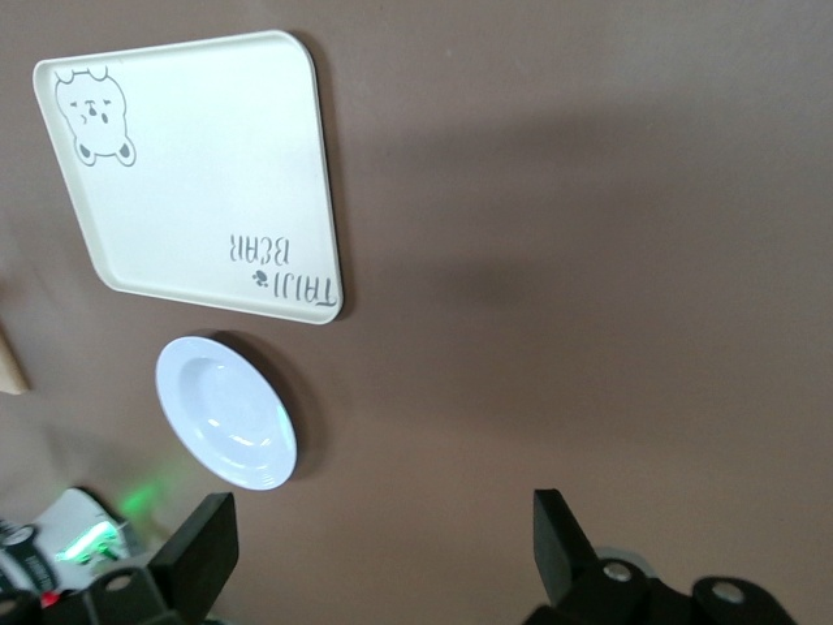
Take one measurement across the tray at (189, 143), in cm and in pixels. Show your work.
Real size ≈ 26.8 cm
Edges: (170, 45), (203, 303)
Size in pixels = √((203 − 170)² + (303 − 45)²) = 260 px
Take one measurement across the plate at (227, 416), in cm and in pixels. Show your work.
Real size ≈ 21.8 cm
Edges: (167, 345), (284, 481)
Size in pixels = √((284 − 167)² + (481 − 345)²) = 179 px
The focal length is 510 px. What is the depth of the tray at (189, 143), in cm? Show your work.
Depth = focal length × real size / size in pixels = 510 × 26.8 / 260 = 52.6 cm
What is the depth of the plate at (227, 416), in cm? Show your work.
Depth = focal length × real size / size in pixels = 510 × 21.8 / 179 = 62.1 cm
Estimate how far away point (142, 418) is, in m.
0.77
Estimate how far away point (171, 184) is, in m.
0.54
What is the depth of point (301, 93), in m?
0.43
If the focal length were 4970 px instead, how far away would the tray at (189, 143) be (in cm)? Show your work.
Depth = focal length × real size / size in pixels = 4970 × 26.8 / 260 = 512.3 cm
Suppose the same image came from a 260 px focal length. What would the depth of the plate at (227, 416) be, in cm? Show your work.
Depth = focal length × real size / size in pixels = 260 × 21.8 / 179 = 31.7 cm
